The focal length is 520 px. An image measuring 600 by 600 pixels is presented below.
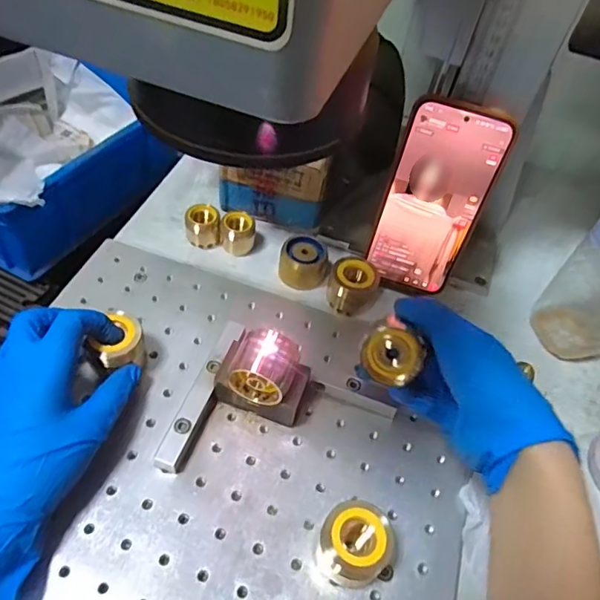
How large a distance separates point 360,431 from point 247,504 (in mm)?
95

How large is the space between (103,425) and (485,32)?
1.155 feet

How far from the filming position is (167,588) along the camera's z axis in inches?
11.91

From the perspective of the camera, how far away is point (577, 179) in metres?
0.608

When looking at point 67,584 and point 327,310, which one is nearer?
point 67,584

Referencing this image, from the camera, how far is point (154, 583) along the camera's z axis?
304 millimetres

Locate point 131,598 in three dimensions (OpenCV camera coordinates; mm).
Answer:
(-96, 170, 298)

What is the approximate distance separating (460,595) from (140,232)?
0.385 meters

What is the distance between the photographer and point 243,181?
0.483 meters

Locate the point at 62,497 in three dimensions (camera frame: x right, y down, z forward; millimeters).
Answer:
(-138, 114, 303)

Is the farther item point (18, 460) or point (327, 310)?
point (327, 310)

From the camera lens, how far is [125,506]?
32.8 cm

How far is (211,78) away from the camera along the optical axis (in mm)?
122

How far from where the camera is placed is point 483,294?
0.483m

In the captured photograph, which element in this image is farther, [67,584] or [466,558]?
[466,558]

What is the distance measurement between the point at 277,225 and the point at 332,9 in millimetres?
405

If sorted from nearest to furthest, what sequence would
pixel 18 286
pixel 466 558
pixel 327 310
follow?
pixel 466 558, pixel 327 310, pixel 18 286

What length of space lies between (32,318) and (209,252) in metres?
0.175

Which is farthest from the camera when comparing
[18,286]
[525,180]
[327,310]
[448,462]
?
[18,286]

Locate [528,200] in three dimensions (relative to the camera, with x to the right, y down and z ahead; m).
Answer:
(0.256, -0.112, 0.587)

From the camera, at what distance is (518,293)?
49.1 cm

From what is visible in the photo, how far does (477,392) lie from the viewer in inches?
11.69

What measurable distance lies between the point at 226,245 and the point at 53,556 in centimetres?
28.1
